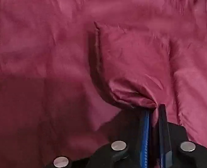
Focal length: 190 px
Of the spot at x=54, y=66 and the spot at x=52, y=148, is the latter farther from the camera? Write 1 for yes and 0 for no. 0
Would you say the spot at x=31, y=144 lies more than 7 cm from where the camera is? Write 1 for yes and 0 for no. 1
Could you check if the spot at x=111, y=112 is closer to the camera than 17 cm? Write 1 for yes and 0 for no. 1
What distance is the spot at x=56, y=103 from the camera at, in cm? 12.7
